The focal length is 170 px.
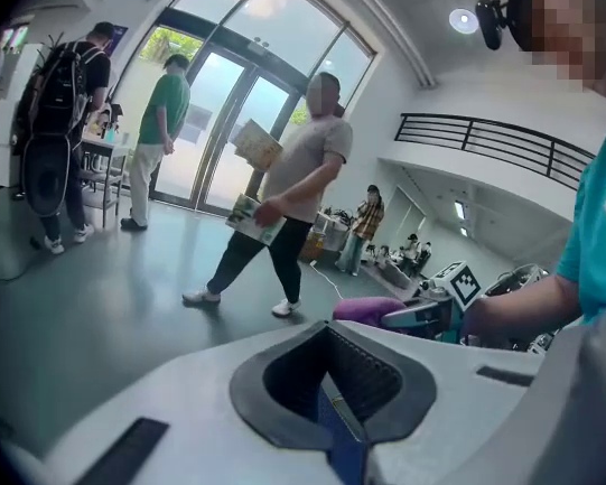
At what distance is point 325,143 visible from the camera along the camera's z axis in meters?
0.744

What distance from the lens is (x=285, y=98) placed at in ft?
7.209

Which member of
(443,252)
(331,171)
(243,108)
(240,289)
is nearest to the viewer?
(331,171)

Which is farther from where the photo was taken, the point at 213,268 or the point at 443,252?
the point at 443,252

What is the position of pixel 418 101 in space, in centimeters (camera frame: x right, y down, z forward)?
(249.7, -319.9, 256.3)

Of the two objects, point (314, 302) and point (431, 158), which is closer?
point (314, 302)

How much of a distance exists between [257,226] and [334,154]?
484 mm

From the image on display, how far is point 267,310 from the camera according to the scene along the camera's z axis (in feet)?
4.309

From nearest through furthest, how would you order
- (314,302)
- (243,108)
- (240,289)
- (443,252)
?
(240,289) → (314,302) → (243,108) → (443,252)

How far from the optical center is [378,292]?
261.2 cm

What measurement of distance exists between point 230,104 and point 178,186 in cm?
138.9

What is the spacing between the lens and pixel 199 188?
2341 millimetres

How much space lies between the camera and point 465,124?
70.10 inches

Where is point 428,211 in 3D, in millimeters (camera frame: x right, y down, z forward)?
(4581, -1150, 5161)

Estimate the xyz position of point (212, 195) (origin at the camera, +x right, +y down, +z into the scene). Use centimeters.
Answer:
(-143.9, -72.7, 249.3)

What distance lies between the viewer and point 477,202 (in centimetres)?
229.5

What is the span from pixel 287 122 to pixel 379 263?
444.8cm

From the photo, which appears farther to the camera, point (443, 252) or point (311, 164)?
point (443, 252)

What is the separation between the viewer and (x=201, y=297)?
1.126 m

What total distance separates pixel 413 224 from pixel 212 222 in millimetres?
6219

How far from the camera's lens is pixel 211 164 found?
2.253 metres

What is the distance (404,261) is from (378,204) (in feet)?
12.387

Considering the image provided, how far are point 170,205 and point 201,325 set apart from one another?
2.152m
